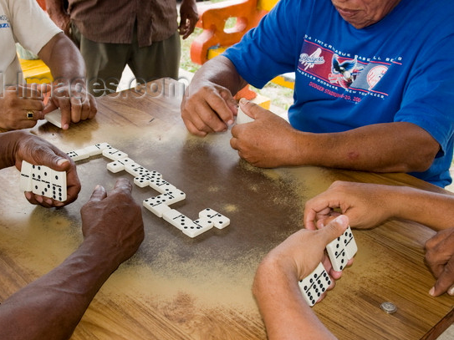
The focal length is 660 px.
How long is the domino held in hand at x=341, y=250, measured along its longest visible side? (in inches)
about 2.0 inches
please estimate depth for the domino held in hand at x=341, y=250
(in inches)
about 29.5 inches
